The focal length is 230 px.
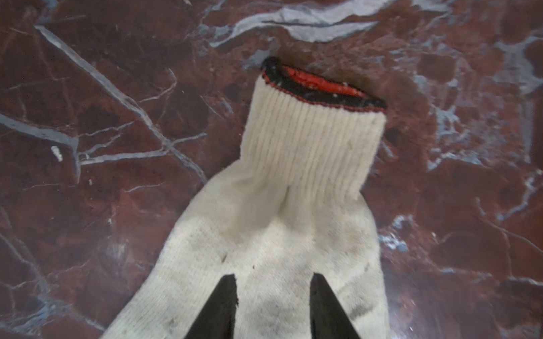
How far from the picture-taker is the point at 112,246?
13.3 centimetres

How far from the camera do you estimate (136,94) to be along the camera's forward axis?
4.75 inches

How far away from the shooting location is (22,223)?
132 millimetres

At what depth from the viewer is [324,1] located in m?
0.11

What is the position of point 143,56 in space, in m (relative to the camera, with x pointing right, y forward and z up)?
(-0.068, 0.118, 0.057)

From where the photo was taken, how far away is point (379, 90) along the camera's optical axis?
4.66 inches

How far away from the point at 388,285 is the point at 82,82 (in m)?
0.20

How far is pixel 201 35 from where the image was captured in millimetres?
116

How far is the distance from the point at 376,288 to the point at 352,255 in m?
0.03

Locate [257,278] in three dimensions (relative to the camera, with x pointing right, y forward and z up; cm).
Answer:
(-0.8, 12.8, -5.6)

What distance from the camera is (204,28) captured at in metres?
0.12

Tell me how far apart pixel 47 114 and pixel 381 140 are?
0.18 metres

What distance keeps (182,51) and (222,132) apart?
0.04 meters

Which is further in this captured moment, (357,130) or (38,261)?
(38,261)

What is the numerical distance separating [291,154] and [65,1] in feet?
0.46

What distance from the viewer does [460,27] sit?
0.11 m

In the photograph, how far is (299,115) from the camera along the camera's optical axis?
0.11m

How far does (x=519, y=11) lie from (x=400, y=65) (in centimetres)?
6.4

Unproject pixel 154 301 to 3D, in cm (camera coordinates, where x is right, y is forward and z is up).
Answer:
(-6.4, 12.9, -6.8)
